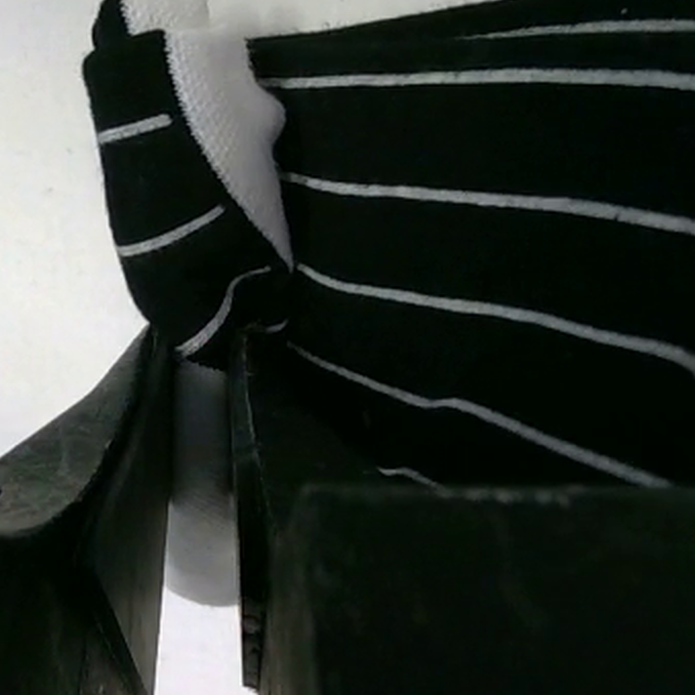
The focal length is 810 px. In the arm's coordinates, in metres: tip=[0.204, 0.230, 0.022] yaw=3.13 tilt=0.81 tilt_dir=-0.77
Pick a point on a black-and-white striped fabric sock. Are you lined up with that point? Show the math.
Black-and-white striped fabric sock: at (523, 226)
Going straight down, the gripper lands at: (248, 317)
Gap right in the image ≈ 0.054 m
Gap up in the image ≈ 0.034 m
Image right, in the arm's axes = (cos(yaw), sin(yaw)) = (cos(3.13), sin(3.13)) = (-1.000, 0.012)
Image up, in the arm's axes = (-sin(yaw), cos(yaw)) = (-0.012, -1.000)
Move = gap right · image right + gap up · image up = 0.054 · (-1.000, 0.012) + 0.034 · (-0.012, -1.000) = (-0.054, -0.033) m
New position = tip + move = (0.204, 0.230) + (-0.054, -0.033) = (0.150, 0.197) m
Length of the move = √((-0.054)² + (-0.033)²) = 0.063 m
Lined up (within 0.02 m)? 0.063 ≥ 0.02, so no
